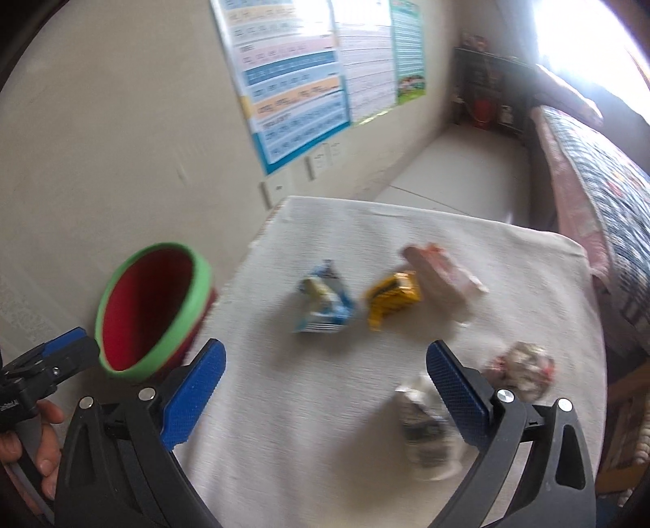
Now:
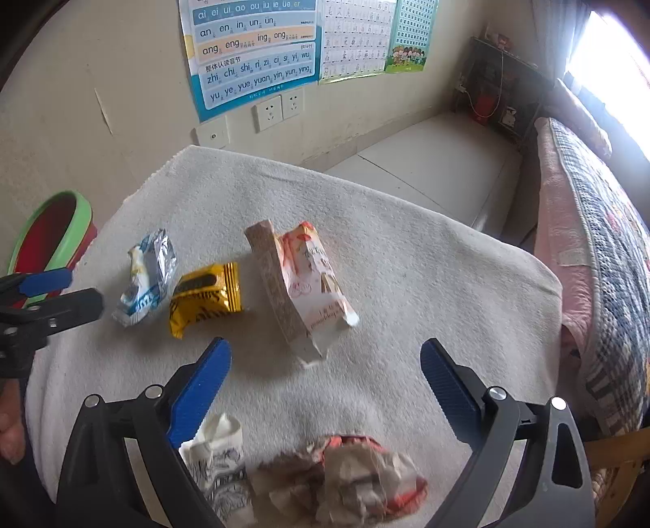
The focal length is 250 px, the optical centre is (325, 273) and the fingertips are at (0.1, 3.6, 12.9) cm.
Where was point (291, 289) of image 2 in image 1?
[448, 279]
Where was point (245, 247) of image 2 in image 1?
[391, 265]
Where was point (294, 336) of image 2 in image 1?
[454, 307]
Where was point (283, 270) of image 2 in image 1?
[436, 270]
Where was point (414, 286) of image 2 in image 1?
[499, 270]
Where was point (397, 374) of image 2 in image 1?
[509, 321]
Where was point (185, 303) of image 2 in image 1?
[381, 303]
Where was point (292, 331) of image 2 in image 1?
[452, 304]
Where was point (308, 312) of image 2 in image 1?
[463, 289]
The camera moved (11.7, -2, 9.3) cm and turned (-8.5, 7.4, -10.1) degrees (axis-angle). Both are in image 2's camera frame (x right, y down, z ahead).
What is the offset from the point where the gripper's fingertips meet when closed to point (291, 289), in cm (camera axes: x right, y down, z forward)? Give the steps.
In image 1: (448, 279)
Lens distortion: too large to triangulate
Depth by eye ≈ 15.6 cm
Right of the camera = (x - centre x) × depth / focal length = (291 - 325) × 15.6 / 250 = -2.1 cm
Down from the camera = (y - centre y) × depth / focal length = (289 - 273) × 15.6 / 250 = 1.0 cm
From the fingertips = (right, down, depth) - fingertips = (-2.1, 1.0, 15.6) - (0.1, 3.6, 12.9) = (-2.2, -2.6, 2.7) cm
If I closed now, would that point be between the fingertips? no
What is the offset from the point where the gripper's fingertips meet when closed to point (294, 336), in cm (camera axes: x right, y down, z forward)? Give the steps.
In image 1: (454, 307)
Lens distortion: too large to triangulate
Depth by eye ≈ 15.5 cm
Right of the camera = (x - centre x) × depth / focal length = (294 - 325) × 15.5 / 250 = -1.9 cm
Down from the camera = (y - centre y) × depth / focal length = (336 - 273) × 15.5 / 250 = 3.9 cm
From the fingertips = (right, down, depth) - fingertips = (-1.9, 3.9, 15.5) - (0.1, 3.6, 12.9) = (-2.0, 0.3, 2.6) cm
If I closed now, would that point be between the fingertips? no
